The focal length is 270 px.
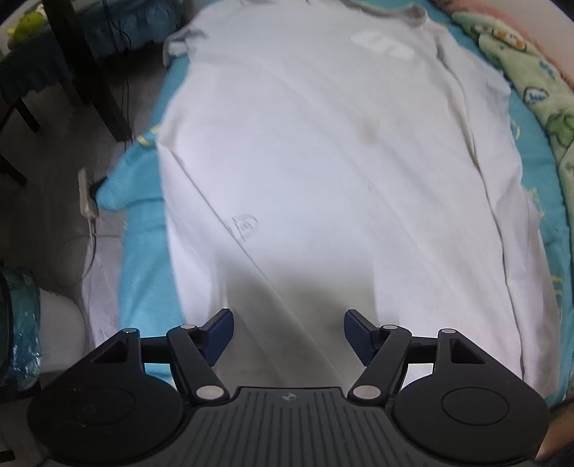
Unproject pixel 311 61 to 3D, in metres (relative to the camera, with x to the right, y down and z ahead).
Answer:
(0.026, -0.225, 0.258)

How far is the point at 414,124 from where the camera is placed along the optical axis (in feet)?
0.80

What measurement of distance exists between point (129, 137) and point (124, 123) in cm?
5.2

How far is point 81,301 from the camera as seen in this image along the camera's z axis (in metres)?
0.53

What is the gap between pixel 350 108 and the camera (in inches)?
9.43

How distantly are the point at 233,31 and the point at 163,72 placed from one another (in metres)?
0.73

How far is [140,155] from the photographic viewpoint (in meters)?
0.25

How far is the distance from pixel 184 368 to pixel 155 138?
249 mm

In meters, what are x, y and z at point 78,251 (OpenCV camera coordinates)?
(-0.582, 0.001, 0.566)

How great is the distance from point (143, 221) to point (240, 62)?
0.21m

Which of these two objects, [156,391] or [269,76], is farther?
[269,76]

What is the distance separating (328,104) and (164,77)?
0.88m

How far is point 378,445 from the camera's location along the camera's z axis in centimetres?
4.2

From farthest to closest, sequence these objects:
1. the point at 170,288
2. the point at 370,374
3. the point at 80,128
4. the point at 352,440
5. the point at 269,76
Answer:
the point at 80,128 → the point at 269,76 → the point at 170,288 → the point at 370,374 → the point at 352,440

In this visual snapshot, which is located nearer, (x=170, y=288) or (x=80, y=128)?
(x=170, y=288)

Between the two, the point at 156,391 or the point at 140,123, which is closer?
the point at 156,391

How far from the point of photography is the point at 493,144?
240 mm

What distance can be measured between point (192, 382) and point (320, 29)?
1.384 feet

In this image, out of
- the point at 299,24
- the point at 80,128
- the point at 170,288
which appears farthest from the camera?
the point at 80,128

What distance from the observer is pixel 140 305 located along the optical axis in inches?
7.93

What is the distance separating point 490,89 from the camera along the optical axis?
27.5 centimetres

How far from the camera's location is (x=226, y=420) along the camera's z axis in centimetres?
5.0

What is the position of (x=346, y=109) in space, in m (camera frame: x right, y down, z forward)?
(0.057, -0.143, 0.238)
